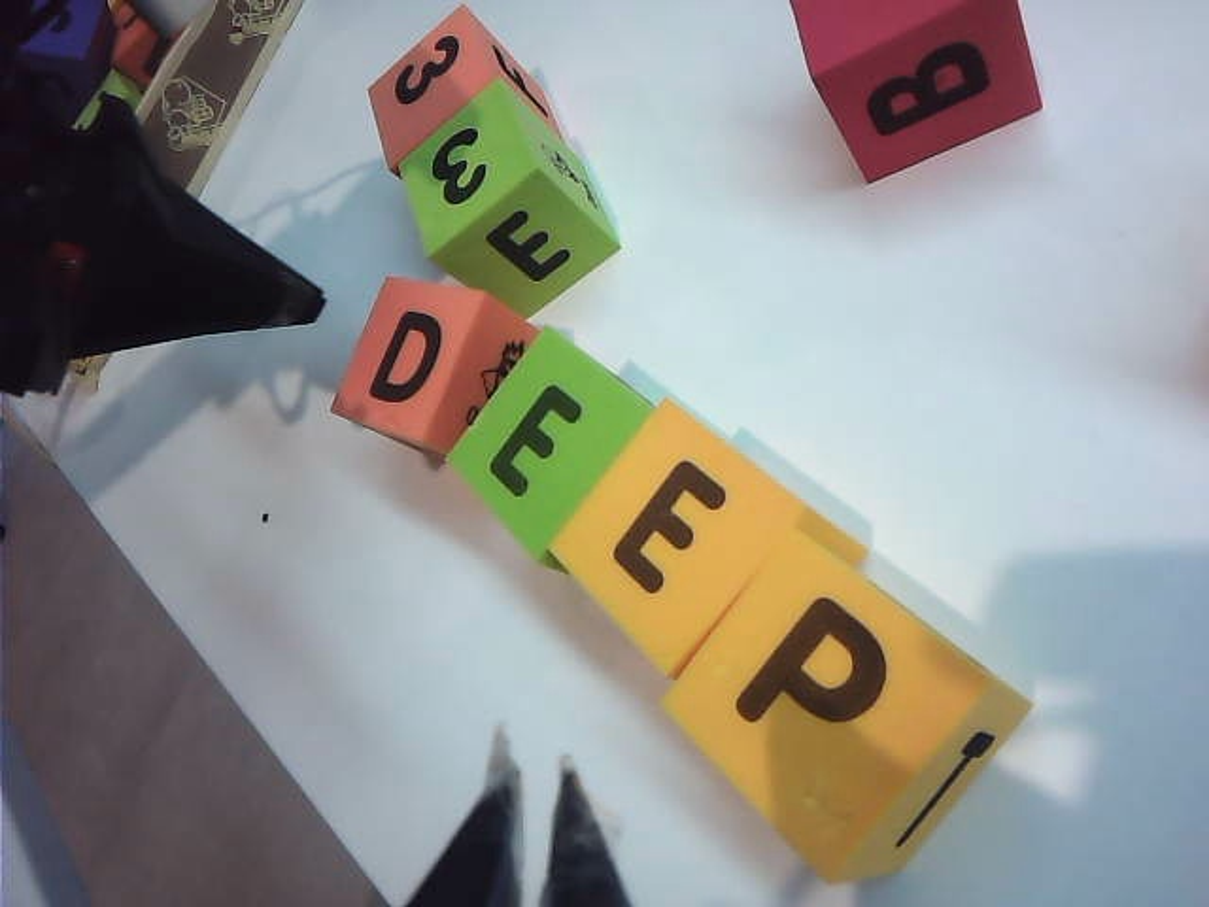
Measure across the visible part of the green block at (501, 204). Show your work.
True size ~ 7.1 cm
Opposite edges: (437, 130), (571, 284)
Size in pixels = sqrt((571 - 437)**2 + (284 - 130)**2) = 204 px
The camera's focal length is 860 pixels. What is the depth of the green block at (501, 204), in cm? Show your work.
Distance = focal length * true size / size in pixels = 860 * 7.1 / 204 = 29.9 cm
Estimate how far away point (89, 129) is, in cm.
25.0
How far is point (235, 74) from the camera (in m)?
0.501
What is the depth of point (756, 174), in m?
0.290
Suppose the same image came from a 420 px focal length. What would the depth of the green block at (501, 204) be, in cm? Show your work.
Distance = focal length * true size / size in pixels = 420 * 7.1 / 204 = 14.6 cm
